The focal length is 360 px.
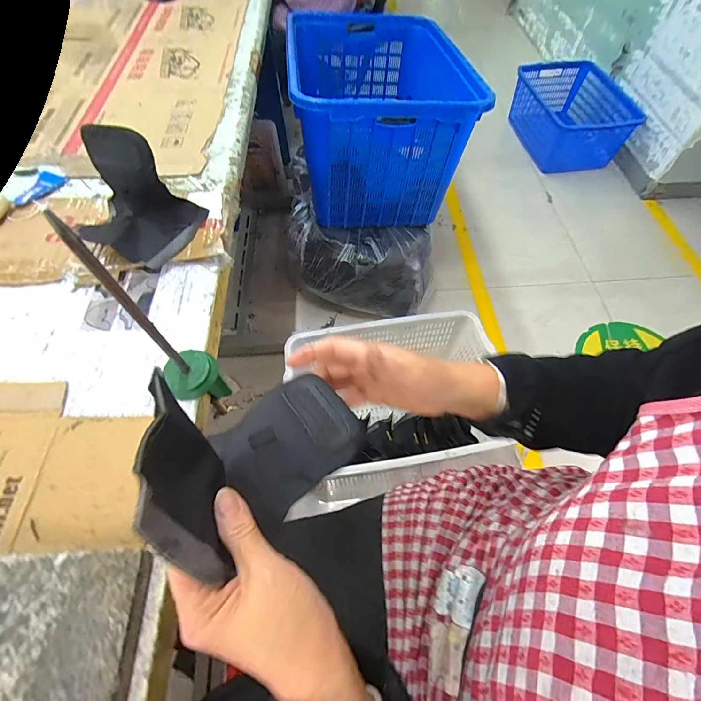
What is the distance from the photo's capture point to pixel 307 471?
27.7cm

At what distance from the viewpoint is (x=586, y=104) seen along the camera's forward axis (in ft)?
6.083

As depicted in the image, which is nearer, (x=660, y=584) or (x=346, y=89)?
(x=660, y=584)

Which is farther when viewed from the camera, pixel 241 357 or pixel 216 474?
pixel 241 357

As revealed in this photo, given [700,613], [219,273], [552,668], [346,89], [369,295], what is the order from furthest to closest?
1. [346,89]
2. [369,295]
3. [219,273]
4. [552,668]
5. [700,613]

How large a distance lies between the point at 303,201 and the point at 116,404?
1.009m

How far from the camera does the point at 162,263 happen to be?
1.607 feet

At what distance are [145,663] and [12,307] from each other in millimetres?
456

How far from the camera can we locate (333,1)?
4.348ft

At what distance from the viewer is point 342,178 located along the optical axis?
1.018 m

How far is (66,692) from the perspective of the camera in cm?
26.7

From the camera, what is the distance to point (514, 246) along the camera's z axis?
153.4cm

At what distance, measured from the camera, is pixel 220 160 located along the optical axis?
0.637 meters

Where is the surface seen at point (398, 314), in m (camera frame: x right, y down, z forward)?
(0.173, -0.131, 1.293)

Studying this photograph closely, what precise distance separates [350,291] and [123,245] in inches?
32.24

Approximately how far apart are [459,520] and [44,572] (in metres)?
0.406

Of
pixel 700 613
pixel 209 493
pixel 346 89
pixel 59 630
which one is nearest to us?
pixel 700 613

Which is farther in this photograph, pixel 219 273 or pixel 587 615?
pixel 219 273

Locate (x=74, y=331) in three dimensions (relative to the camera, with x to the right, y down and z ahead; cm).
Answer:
(-35.1, -2.4, 45.2)

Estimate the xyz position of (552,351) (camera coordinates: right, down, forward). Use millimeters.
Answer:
(740, 3, 1301)

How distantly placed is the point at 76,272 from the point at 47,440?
0.238 m

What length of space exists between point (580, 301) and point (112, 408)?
5.172 feet

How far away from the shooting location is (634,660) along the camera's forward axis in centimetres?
15.2
